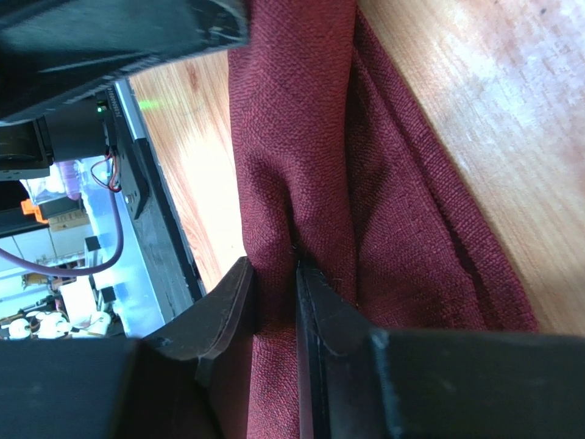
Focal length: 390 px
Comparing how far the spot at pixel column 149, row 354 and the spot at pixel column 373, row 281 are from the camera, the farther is the spot at pixel column 373, row 281.
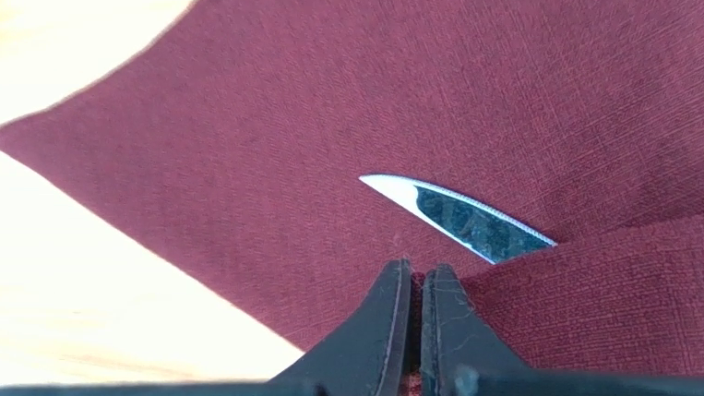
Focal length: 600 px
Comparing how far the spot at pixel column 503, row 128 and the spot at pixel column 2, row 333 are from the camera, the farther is the spot at pixel column 2, row 333.
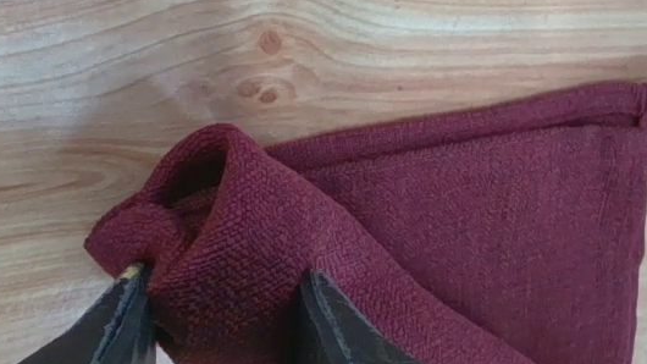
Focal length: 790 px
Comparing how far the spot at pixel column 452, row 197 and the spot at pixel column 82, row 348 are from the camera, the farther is the spot at pixel column 452, row 197.
